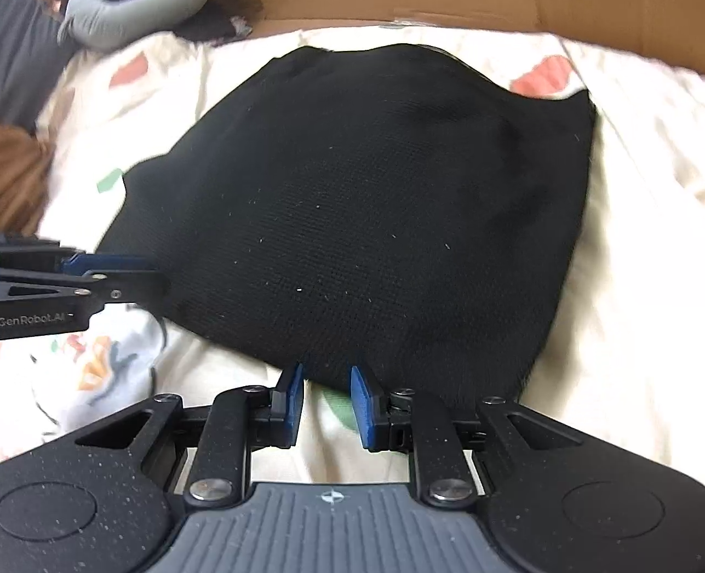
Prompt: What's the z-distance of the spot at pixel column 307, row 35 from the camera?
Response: ~454 millimetres

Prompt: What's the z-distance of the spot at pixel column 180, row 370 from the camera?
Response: ~217 millimetres

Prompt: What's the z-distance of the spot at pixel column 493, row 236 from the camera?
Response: ~190 millimetres

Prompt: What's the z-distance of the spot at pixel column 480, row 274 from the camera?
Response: ~182 millimetres

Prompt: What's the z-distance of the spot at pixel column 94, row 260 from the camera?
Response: ~225 millimetres

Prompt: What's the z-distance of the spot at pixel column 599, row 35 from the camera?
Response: ~304 millimetres

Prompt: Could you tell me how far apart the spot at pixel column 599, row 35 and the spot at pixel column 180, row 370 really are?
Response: ~480 millimetres

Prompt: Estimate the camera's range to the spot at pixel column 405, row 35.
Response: ~395 millimetres

